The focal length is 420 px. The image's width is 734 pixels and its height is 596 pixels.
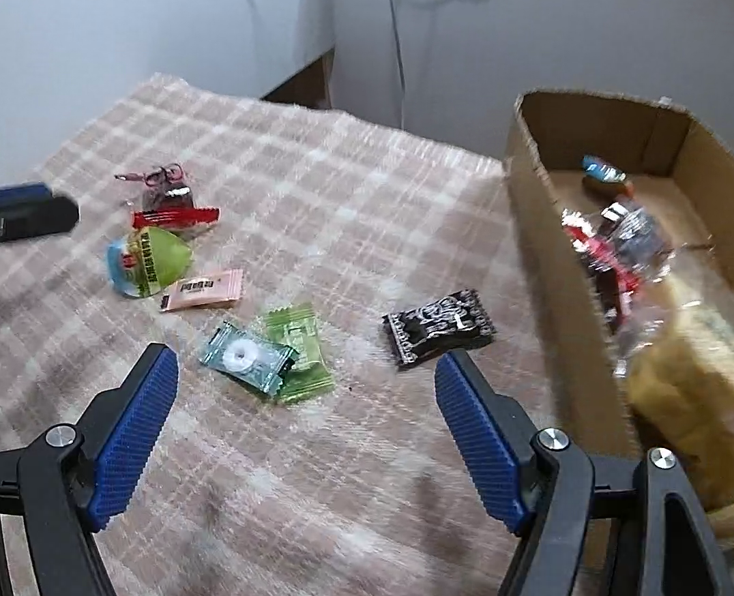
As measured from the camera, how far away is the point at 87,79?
31.0 centimetres

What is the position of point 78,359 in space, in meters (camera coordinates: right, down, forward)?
(-0.153, 0.039, 0.187)

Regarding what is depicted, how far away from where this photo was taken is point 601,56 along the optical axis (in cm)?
46.1

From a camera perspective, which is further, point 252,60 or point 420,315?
point 252,60

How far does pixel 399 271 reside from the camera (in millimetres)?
225

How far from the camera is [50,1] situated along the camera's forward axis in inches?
8.87

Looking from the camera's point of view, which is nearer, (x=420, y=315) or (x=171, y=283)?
(x=420, y=315)

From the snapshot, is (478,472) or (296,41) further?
(296,41)

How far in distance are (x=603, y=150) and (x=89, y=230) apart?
0.37m

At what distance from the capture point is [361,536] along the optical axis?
15.0cm

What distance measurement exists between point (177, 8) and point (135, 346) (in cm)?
40.2

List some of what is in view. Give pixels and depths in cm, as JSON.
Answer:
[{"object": "cardboard box", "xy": [538, 220], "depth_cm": 19.8}, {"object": "teal candy", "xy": [243, 357], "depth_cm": 18.9}, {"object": "black packet", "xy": [438, 326], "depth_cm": 19.5}, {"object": "checked tablecloth", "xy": [314, 481], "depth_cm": 16.4}, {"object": "pink packet", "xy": [202, 290], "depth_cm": 21.1}, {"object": "green packet", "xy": [300, 350], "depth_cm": 19.4}]

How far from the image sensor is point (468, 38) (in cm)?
54.7

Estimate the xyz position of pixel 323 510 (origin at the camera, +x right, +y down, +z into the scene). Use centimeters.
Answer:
(-1.5, 8.8, 15.6)

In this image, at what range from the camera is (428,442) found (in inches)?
6.84

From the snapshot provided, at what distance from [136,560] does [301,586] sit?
0.231ft

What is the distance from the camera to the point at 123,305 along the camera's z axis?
0.21 m

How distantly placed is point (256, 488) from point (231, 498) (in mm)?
12
